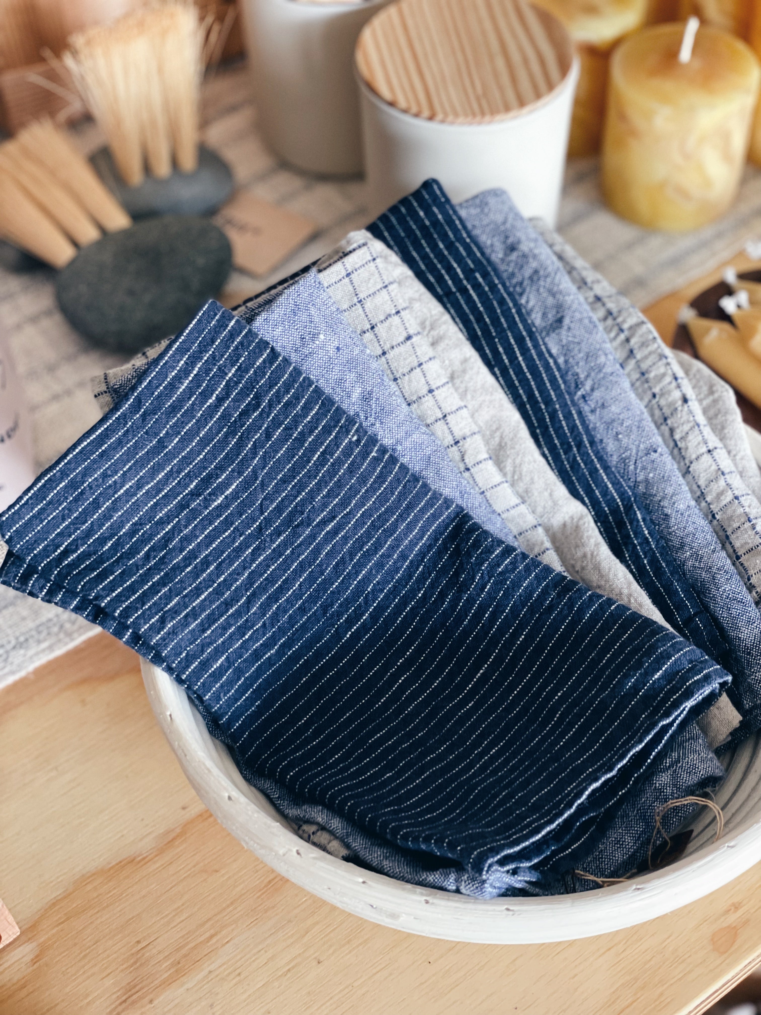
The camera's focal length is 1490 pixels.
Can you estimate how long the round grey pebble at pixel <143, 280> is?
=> 9.6 centimeters or so.
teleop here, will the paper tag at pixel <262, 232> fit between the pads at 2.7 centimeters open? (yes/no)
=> No
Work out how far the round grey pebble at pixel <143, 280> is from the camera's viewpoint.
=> Roughly 79.8 centimeters.
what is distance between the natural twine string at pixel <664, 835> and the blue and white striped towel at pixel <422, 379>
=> Approximately 20.1 centimeters.
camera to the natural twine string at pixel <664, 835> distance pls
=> Estimated at 54.5 centimeters.
